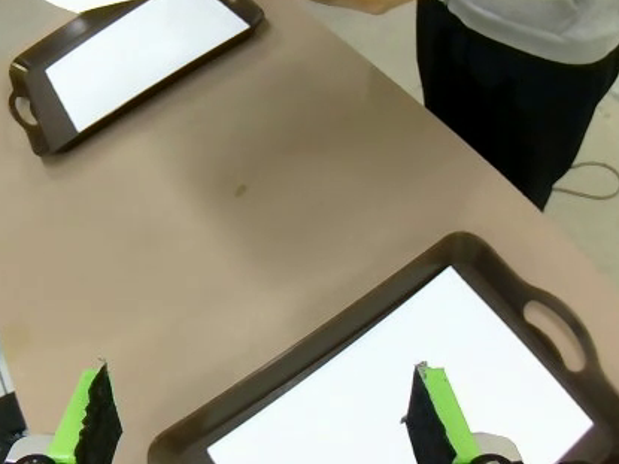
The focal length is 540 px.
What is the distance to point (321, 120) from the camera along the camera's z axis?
656mm

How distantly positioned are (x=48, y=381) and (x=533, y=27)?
71.1 centimetres

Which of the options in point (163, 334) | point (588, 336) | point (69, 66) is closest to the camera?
point (588, 336)

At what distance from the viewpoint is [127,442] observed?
506mm

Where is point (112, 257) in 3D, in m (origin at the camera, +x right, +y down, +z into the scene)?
(-0.234, 0.031, 0.614)

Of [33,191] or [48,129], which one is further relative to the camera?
[48,129]

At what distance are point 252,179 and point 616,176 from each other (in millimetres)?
1368

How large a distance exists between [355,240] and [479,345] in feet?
0.56

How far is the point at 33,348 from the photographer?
0.57 m

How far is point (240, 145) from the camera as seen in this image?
0.66 meters

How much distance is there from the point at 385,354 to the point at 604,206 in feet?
4.24

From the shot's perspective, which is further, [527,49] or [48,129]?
[48,129]

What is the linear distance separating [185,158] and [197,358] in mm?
261

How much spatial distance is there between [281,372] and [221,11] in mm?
569

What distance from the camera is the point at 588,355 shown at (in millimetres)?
447

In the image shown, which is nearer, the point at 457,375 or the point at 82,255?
the point at 457,375

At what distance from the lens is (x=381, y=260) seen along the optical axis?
556 mm

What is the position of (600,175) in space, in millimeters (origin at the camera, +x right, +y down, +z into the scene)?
(920, -171, 1528)

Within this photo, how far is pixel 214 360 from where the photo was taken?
1.753 ft

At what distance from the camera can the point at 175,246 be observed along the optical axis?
0.61 meters

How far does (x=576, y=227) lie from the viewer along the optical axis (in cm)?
146.0

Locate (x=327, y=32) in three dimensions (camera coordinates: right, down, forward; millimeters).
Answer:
(29, -283, 733)

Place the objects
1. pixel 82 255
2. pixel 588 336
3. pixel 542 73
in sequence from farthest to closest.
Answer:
pixel 542 73 → pixel 82 255 → pixel 588 336
